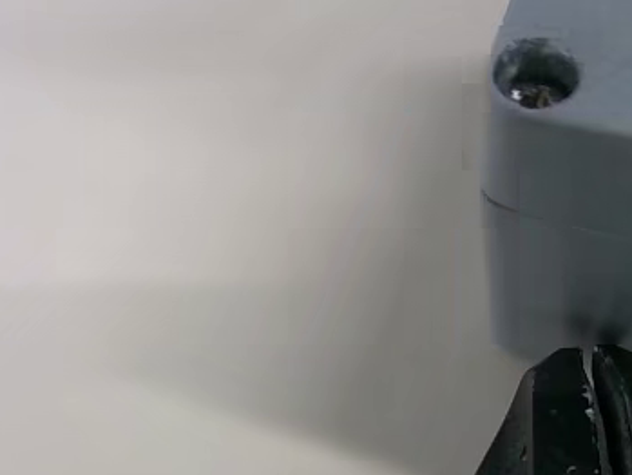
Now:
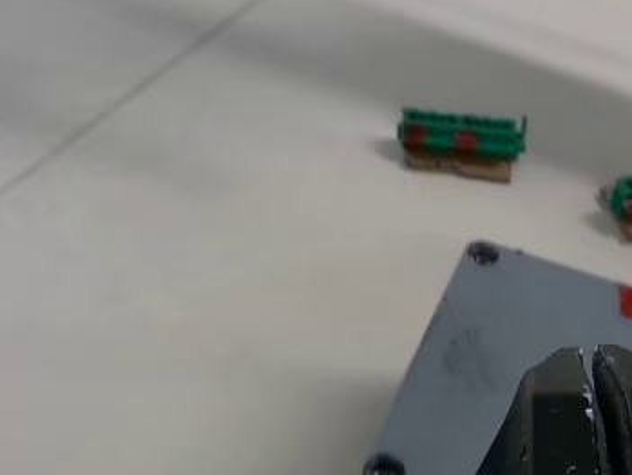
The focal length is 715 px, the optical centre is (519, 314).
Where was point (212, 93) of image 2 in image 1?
out of view
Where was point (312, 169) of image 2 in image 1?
out of view
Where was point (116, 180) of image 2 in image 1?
out of view
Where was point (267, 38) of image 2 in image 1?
out of view
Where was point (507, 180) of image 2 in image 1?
out of view
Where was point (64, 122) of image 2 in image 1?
out of view
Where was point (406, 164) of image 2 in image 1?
out of view
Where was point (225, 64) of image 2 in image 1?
out of view
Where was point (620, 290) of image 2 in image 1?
out of view
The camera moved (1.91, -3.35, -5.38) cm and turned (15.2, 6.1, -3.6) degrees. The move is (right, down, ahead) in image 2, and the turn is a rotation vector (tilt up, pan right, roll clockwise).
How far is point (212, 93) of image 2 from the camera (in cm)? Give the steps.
Same point in image 1: out of view, so can't triangulate
Depth ≈ 30.4 cm
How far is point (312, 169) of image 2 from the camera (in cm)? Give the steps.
Same point in image 1: out of view, so can't triangulate
Depth ≈ 28.2 cm
